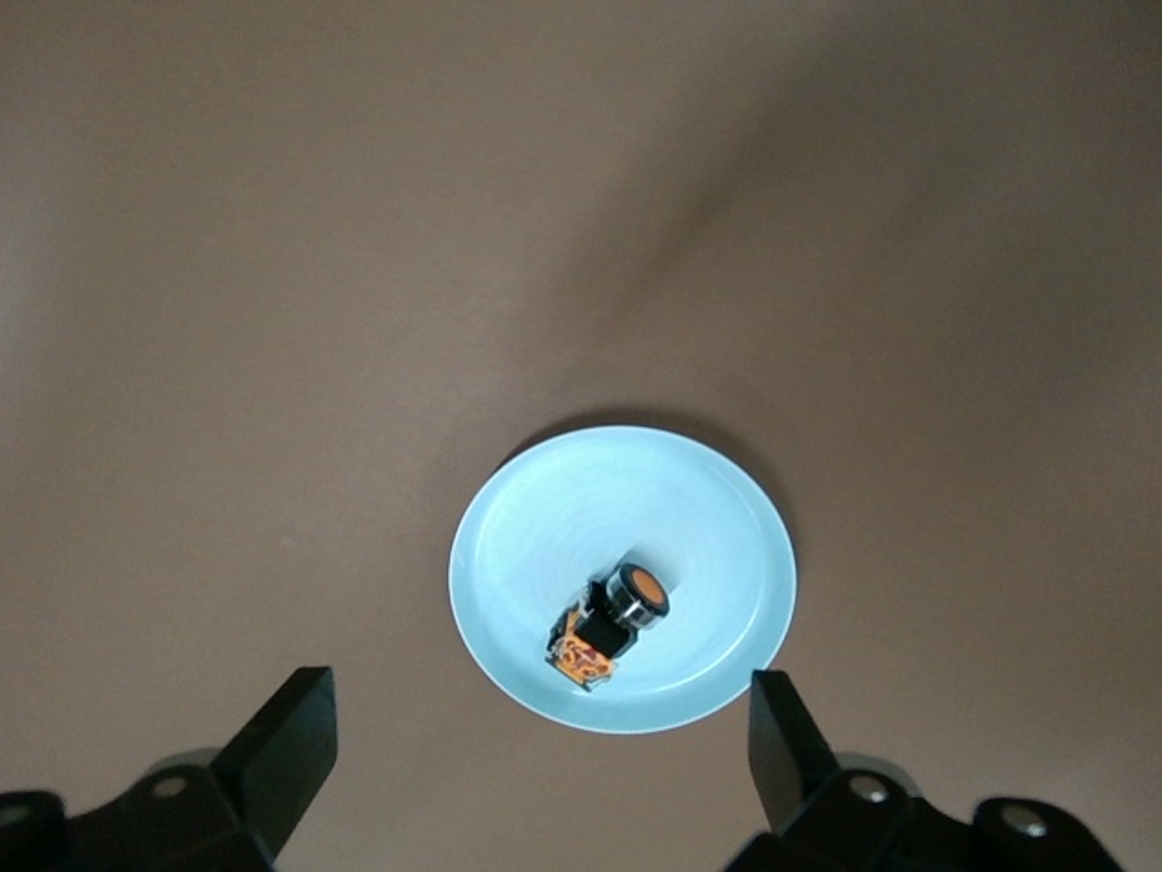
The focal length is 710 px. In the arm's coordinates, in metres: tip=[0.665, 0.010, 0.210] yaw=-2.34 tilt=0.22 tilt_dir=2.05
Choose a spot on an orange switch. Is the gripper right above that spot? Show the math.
Orange switch: at (616, 620)
Going straight down, the gripper lands at: (593, 448)
Gap right in the image: about 0.012 m
Gap up in the image: about -0.089 m
Image right, in the arm's axes = (cos(yaw), sin(yaw)) = (cos(-2.34), sin(-2.34)) = (-0.696, -0.718)
Image up, in the arm's axes = (-sin(yaw), cos(yaw)) = (0.718, -0.696)
Move = gap right * image right + gap up * image up = 0.012 * (-0.696, -0.718) + (-0.089) * (0.718, -0.696) = (-0.072, 0.053) m
Goal = tip + move = (0.665, 0.010) + (-0.072, 0.053) = (0.593, 0.063) m
Distance to move = sqrt((-0.072)^2 + 0.053^2) = 0.089 m
Lined up (within 0.02 m)? 0.089 >= 0.02, so no
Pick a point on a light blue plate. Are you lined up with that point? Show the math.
Light blue plate: at (547, 527)
Going straight down, the gripper lands at: (593, 448)
Gap right in the image: about -0.026 m
Gap up in the image: about -0.046 m
Image right, in the arm's axes = (cos(yaw), sin(yaw)) = (cos(-2.34), sin(-2.34)) = (-0.696, -0.718)
Image up, in the arm's axes = (-sin(yaw), cos(yaw)) = (0.718, -0.696)
Move = gap right * image right + gap up * image up = -0.026 * (-0.696, -0.718) + (-0.046) * (0.718, -0.696) = (-0.015, 0.051) m
Goal = tip + move = (0.665, 0.010) + (-0.015, 0.051) = (0.650, 0.061) m
Distance to move = sqrt((-0.015)^2 + 0.051^2) = 0.053 m
Lined up (within 0.02 m)? 0.053 >= 0.02, so no
